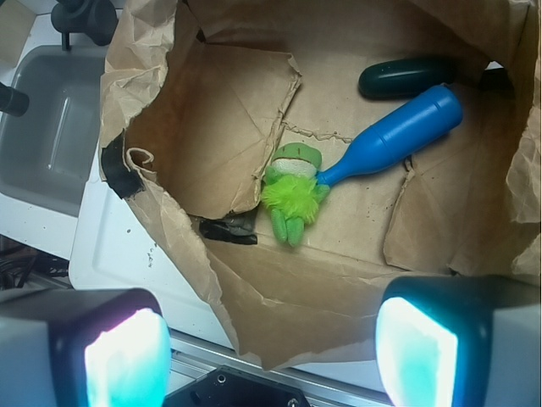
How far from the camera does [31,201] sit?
12.04 inches

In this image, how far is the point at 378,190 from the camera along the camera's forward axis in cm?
22.2

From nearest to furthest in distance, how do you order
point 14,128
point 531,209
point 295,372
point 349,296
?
1. point 531,209
2. point 349,296
3. point 295,372
4. point 14,128

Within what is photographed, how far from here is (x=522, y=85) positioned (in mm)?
143

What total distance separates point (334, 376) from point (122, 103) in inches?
9.51

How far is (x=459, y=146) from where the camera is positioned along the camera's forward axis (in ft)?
0.688

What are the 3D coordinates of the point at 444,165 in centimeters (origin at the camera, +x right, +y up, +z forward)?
(14.7, 3.3, 21.3)

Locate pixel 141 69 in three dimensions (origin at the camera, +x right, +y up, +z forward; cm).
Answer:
(-6.6, 7.8, 15.4)

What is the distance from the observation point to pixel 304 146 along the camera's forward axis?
0.677ft

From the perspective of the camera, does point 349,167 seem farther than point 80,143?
No

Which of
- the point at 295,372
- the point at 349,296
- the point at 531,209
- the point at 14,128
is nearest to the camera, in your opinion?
the point at 531,209

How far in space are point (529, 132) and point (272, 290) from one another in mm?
160

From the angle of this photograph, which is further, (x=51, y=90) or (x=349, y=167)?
(x=51, y=90)

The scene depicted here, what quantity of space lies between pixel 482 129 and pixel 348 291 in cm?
16.2

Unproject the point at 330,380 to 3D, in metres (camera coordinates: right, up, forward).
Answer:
(0.059, -0.139, 0.219)

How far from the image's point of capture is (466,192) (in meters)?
0.209

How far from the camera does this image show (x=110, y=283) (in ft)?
0.842

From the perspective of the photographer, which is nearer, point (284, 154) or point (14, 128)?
point (284, 154)

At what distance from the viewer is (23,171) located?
34.0 cm

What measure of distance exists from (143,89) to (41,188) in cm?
27.5

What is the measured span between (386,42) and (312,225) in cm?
16.0

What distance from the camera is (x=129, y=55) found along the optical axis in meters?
0.151

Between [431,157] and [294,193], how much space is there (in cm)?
11.5
